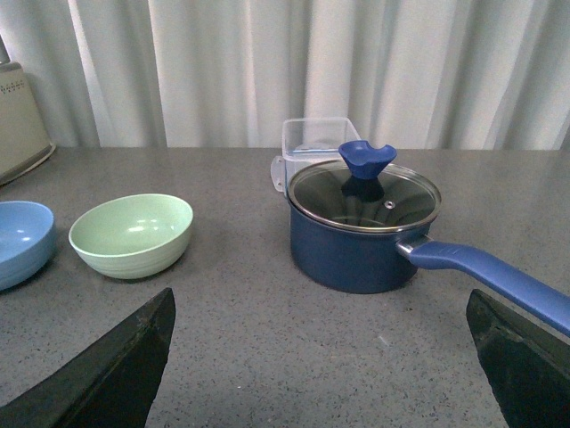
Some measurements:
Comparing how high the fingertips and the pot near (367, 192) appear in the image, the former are lower.
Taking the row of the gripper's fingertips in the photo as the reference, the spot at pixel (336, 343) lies below it.
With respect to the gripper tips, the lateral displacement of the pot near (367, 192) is 3.1 inches to the right.
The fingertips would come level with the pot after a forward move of 10.5 inches.
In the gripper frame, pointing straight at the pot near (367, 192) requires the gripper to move down.
